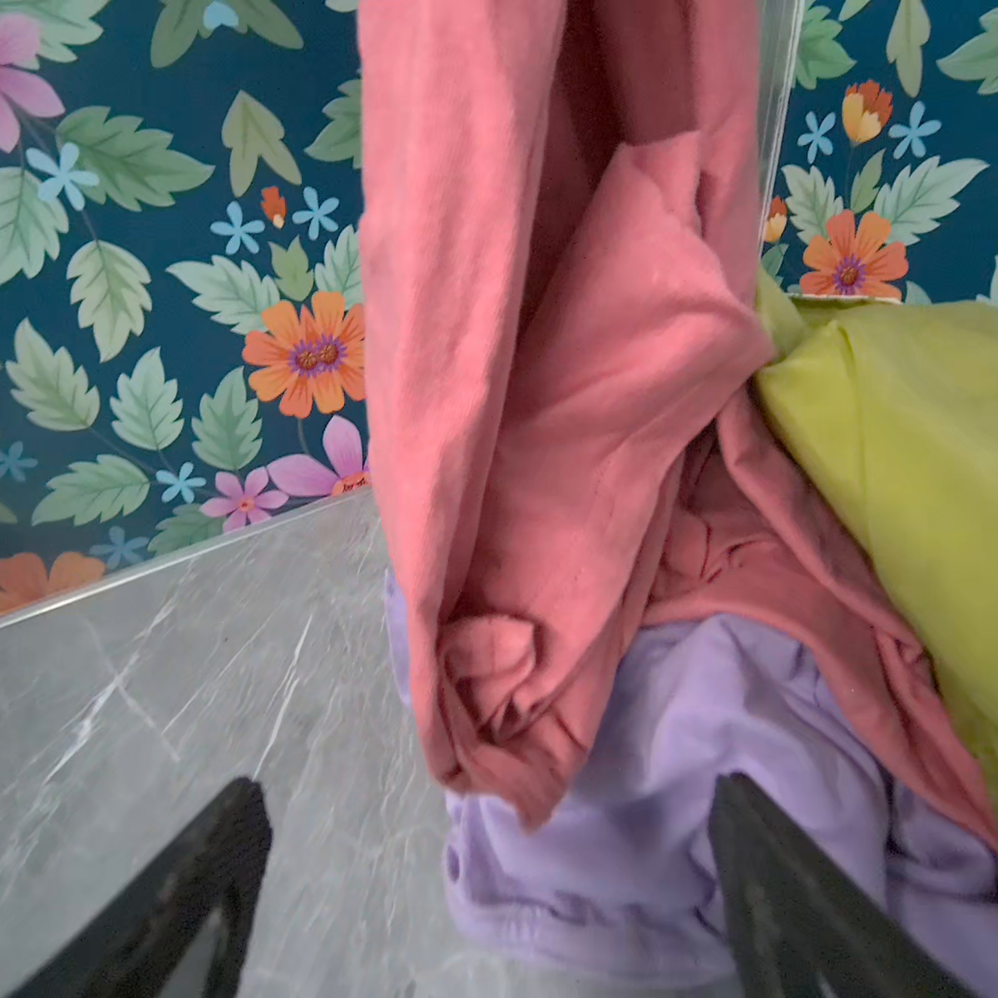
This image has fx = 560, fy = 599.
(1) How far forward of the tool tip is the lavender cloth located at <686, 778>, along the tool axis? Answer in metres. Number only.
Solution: 0.061
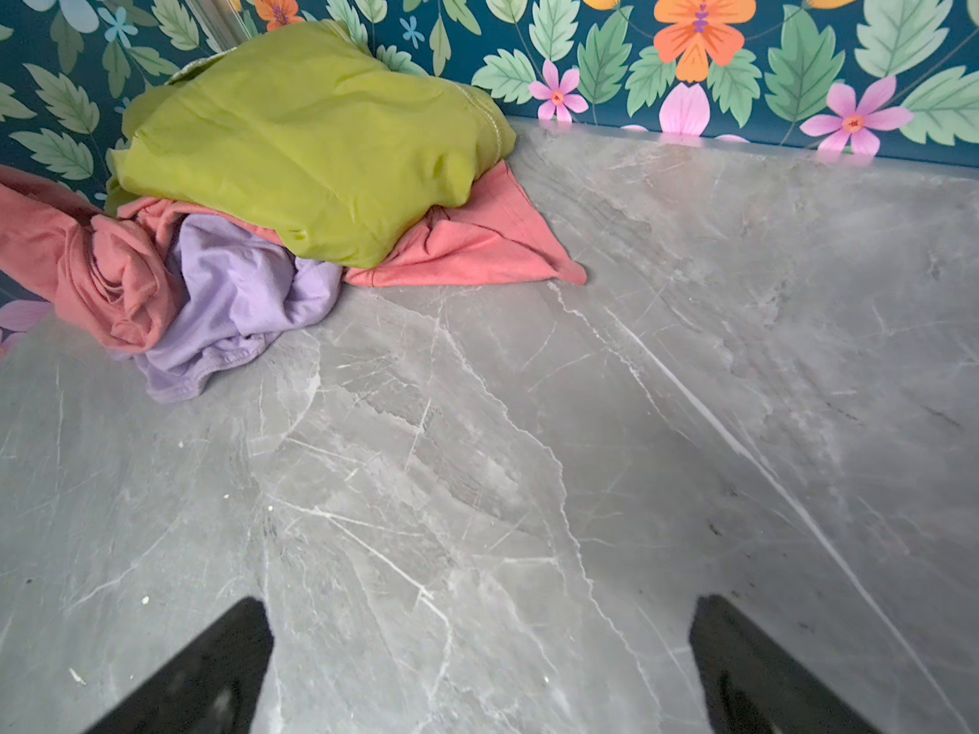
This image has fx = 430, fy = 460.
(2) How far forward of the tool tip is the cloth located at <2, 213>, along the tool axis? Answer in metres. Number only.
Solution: 0.241
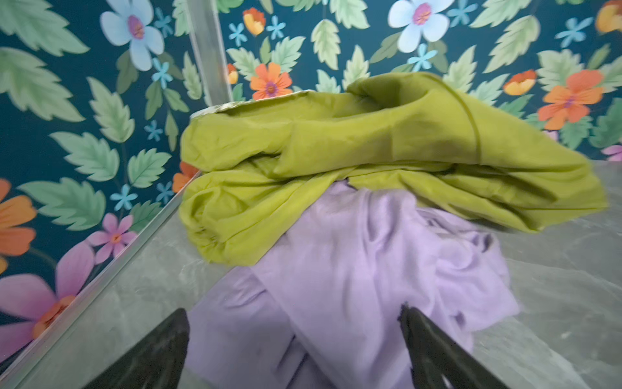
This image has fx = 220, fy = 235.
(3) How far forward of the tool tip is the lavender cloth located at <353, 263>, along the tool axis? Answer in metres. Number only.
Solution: 0.057
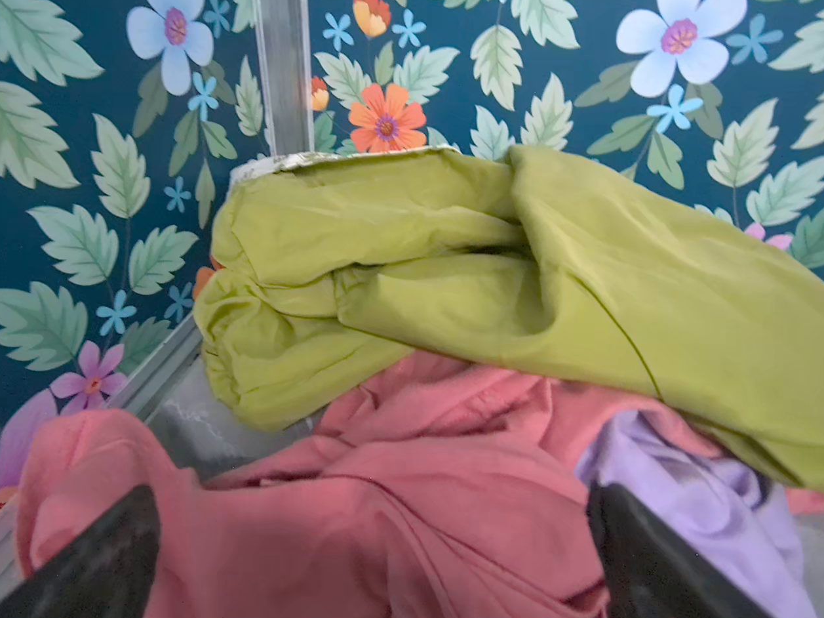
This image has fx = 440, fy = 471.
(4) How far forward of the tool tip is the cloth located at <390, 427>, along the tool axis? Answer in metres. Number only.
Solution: 0.084
